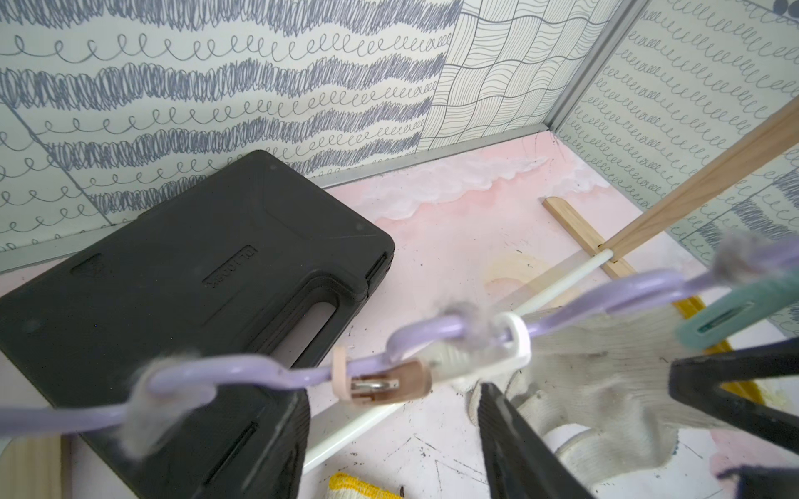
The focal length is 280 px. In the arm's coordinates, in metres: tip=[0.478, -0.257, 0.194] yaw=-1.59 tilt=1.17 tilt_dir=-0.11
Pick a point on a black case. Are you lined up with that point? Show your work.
Black case: at (209, 276)
Spot straight below the gripper: (352, 452)
Offset right in the image ≈ -0.124 m
Offset up in the image ≈ 0.098 m
Image right, in the arm's axes = (cos(yaw), sin(yaw)) = (cos(-1.59), sin(-1.59)) = (-0.019, -1.000)
Image up, in the arm's axes = (-sin(yaw), cos(yaw)) = (1.000, -0.019)
Move = offset right × image right + offset up × image up = -0.124 × (-0.019, -1.000) + 0.098 × (1.000, -0.019) = (0.100, 0.122) m
Goal = tip + move = (0.478, -0.257) + (0.100, 0.122) = (0.578, -0.135) m
Length of the move = √(0.100² + 0.122²) = 0.158 m
Lined up (within 0.02 m)? 0.158 ≥ 0.02, so no
